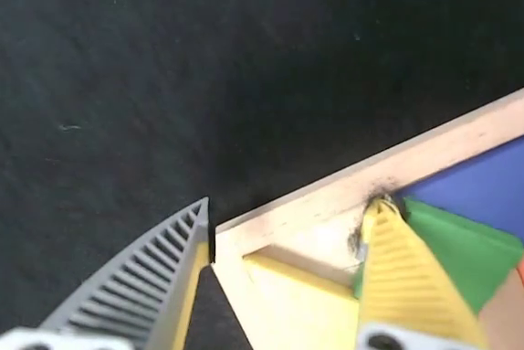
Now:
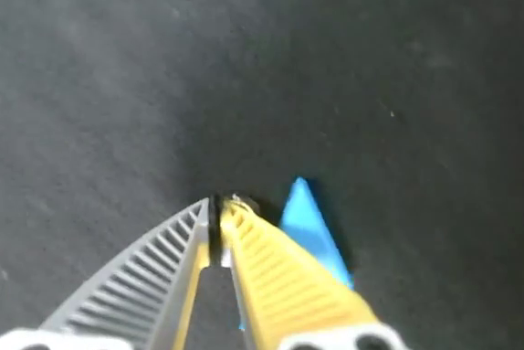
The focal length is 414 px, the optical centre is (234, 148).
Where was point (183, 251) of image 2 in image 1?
on the gripper
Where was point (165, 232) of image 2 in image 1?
on the gripper
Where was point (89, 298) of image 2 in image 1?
on the gripper
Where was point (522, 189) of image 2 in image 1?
hidden
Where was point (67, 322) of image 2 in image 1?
on the gripper
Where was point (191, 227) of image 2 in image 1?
on the gripper
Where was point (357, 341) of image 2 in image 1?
on the gripper
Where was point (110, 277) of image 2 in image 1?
on the gripper
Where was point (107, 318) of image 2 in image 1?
on the gripper
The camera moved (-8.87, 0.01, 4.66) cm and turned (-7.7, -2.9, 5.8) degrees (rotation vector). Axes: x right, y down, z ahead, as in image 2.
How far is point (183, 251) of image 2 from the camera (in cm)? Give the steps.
Same point in image 1: it moves with the camera, so can't triangulate
Estimated depth ≈ 10.3 cm
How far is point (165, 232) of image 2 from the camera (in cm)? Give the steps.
Same point in image 1: it moves with the camera, so can't triangulate
Estimated depth ≈ 10.6 cm
